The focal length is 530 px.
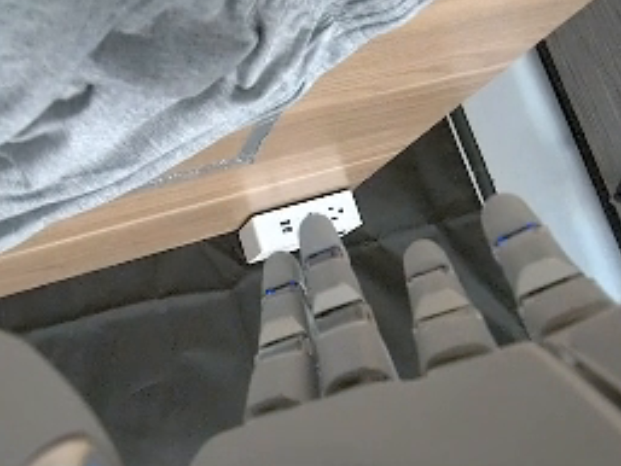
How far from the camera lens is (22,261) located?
49.4 centimetres

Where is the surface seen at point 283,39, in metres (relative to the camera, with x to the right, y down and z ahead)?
(-0.014, -0.079, 0.245)

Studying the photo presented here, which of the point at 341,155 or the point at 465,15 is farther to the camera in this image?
the point at 341,155

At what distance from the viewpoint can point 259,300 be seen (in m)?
0.722

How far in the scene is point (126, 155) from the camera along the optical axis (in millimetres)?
244

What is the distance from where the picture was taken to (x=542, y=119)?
5.401 feet

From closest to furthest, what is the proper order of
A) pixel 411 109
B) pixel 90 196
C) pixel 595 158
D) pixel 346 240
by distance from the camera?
1. pixel 90 196
2. pixel 411 109
3. pixel 346 240
4. pixel 595 158

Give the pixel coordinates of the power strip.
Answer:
(300, 230)

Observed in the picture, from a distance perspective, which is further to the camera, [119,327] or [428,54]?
[119,327]

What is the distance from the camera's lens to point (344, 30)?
25.3 centimetres

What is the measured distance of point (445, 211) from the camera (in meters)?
0.798

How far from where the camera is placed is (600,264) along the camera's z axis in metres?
1.576

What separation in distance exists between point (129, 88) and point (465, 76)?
0.344m

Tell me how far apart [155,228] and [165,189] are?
12.5 cm

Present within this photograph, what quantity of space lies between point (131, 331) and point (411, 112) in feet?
1.317

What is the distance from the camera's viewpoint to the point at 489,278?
0.789 m

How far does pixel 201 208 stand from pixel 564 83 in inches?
53.65

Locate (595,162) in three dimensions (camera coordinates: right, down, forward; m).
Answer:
(0.719, -0.163, 1.601)
